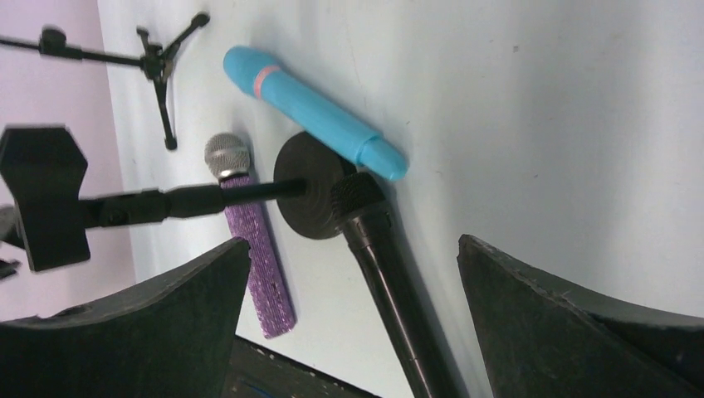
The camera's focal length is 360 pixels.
fingertip plane to the purple microphone @ [226, 148]:
218 mm.
the purple microphone @ [226, 148] horizontal side vs hand:
Left.
the blue mic @ [255, 72] lateral displacement:
96 mm left.
TCP lateral offset to the black round-based stand @ [309, 162]:
43 mm left.
lateral gap to the black mic @ [360, 205]:
5 mm right.
